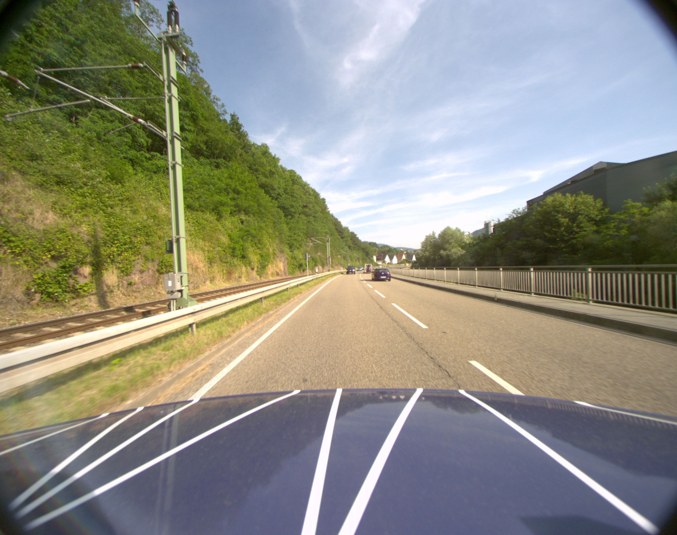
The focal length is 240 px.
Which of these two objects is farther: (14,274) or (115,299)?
(115,299)

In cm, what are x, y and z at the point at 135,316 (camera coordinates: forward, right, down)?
(941, -807, 184)

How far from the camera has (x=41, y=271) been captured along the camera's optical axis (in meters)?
9.43

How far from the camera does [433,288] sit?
55.3ft

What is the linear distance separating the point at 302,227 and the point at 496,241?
137 feet

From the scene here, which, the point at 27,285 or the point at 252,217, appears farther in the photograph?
the point at 252,217

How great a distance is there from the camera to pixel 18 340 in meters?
6.25

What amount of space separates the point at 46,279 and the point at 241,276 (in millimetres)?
16968

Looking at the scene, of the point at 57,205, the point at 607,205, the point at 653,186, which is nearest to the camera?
the point at 57,205

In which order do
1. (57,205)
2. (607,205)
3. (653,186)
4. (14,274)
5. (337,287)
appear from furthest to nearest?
(607,205)
(653,186)
(337,287)
(57,205)
(14,274)

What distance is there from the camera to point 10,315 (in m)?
8.43

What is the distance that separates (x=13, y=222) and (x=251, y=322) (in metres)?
11.5

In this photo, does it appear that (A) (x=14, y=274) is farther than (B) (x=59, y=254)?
No

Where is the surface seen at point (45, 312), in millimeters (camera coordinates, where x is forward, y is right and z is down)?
(9987, -12388, 1760)

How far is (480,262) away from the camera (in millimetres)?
52208

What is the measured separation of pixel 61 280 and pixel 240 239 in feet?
56.6

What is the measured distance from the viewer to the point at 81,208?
12189 mm

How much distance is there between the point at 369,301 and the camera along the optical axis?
36.6 ft

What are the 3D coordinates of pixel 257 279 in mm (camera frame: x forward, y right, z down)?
(30185, -10449, 1149)

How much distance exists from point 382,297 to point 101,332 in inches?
427

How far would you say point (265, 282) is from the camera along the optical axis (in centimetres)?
2728

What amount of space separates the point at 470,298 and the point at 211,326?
1134 cm

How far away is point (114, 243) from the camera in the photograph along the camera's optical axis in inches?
501
